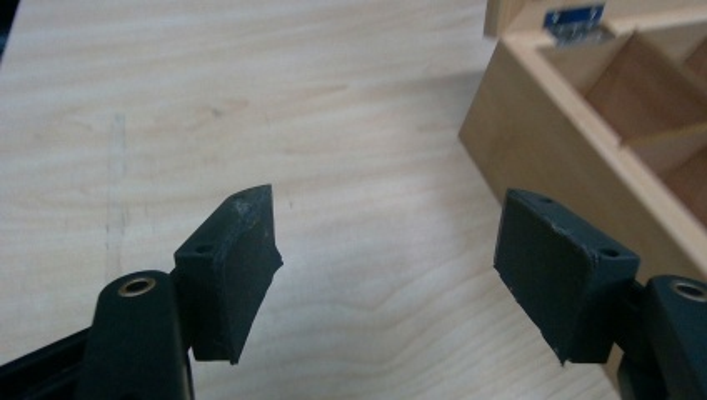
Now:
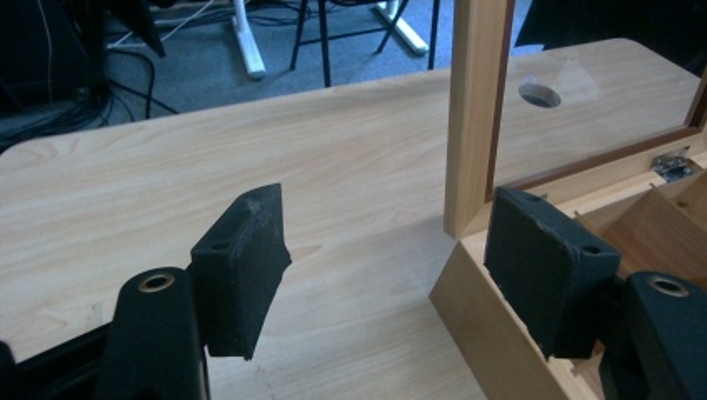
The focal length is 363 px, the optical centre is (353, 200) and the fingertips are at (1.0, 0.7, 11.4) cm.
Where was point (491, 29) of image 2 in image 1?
out of view
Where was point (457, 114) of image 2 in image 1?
out of view
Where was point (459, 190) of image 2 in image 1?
out of view
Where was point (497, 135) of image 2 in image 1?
out of view
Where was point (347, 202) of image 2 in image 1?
[377, 52]
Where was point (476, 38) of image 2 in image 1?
out of view
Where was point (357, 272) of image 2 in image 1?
[384, 109]
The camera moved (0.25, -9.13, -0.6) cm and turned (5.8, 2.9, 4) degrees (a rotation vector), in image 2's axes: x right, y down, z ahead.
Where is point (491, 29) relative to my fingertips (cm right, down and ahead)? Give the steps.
Match in image 1: out of view, so can't triangulate
Estimated depth ≈ 15.9 cm
Right of the camera = (x - centre x) · depth / focal length = (491 - 353) · 15.9 / 363 = 6.0 cm
Down from the camera = (y - centre y) · depth / focal length = (29 - 200) · 15.9 / 363 = -7.5 cm
Offset = (right, down, depth) - fingertips = (6.0, -7.5, 15.9) - (1.0, 0.7, 11.4) = (5.0, -8.2, 4.5) cm
Between the fingers? no
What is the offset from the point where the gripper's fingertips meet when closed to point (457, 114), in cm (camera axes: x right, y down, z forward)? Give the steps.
Match in image 1: out of view, so can't triangulate
Estimated depth ≈ 17.4 cm
Right of the camera = (x - centre x) · depth / focal length = (457 - 353) · 17.4 / 363 = 5.0 cm
Down from the camera = (y - centre y) · depth / focal length = (114 - 200) · 17.4 / 363 = -4.1 cm
Offset = (right, down, depth) - fingertips = (5.0, -4.1, 17.4) - (1.0, 0.7, 11.4) = (4.0, -4.8, 6.0) cm
Between the fingers? no
